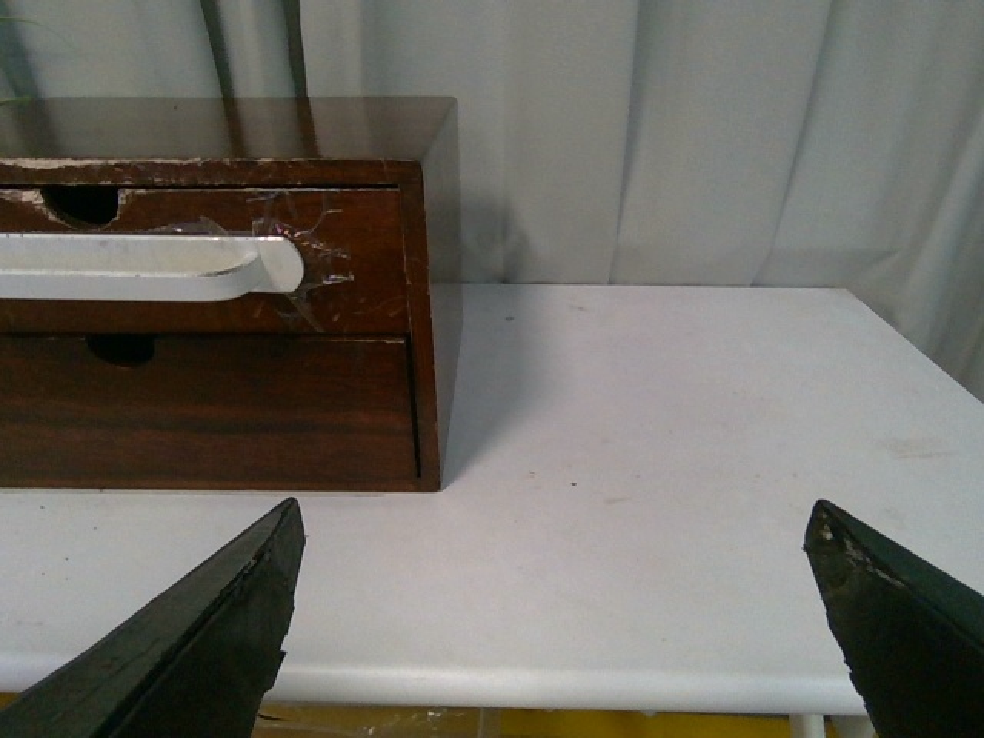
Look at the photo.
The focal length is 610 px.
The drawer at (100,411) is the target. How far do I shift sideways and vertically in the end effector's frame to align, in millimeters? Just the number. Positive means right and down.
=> -241, 129
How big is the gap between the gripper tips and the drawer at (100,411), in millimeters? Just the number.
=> 354
